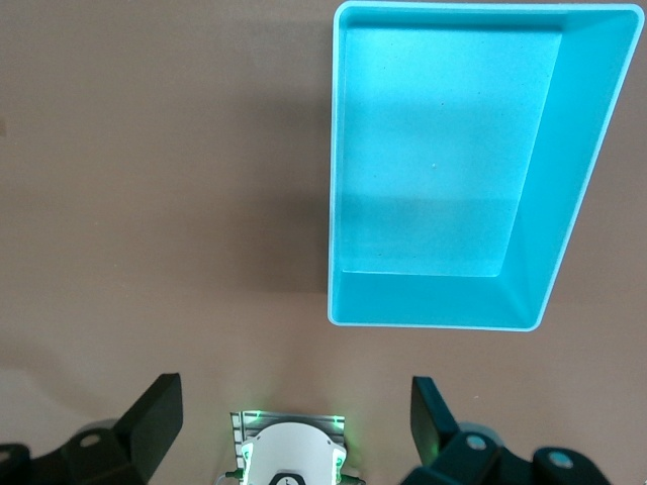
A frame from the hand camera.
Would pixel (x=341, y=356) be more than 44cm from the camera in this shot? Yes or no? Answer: Yes
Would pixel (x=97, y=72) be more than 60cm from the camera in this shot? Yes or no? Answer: No
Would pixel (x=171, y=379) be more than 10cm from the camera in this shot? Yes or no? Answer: Yes
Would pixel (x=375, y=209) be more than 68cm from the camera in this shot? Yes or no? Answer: No
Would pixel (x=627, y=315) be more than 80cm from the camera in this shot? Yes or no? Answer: No
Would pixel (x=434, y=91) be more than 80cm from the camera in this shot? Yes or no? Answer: No
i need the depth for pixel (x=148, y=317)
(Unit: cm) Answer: Around 57.9cm
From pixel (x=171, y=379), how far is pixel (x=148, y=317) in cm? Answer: Around 48.8cm
